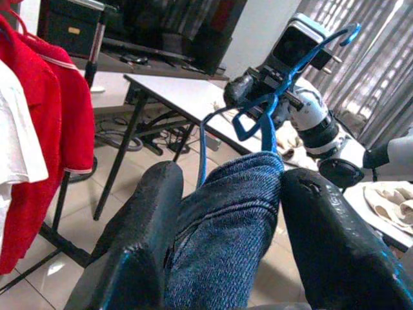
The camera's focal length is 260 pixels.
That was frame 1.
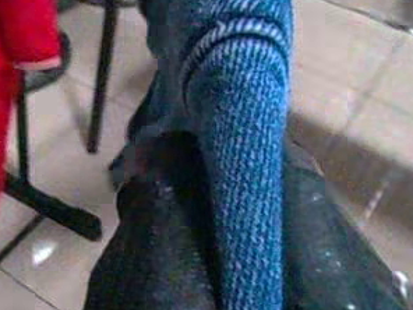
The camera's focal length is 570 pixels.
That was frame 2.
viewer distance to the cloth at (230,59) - 3 in.
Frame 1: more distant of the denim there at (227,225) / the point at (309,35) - The point at (309,35).
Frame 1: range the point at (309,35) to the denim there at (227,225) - 10 in.
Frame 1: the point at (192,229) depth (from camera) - 4 in.
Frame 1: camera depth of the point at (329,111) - 15 in.
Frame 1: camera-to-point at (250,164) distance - 4 in.
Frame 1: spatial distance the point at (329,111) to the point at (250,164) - 13 in.
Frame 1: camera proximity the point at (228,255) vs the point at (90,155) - The point at (228,255).
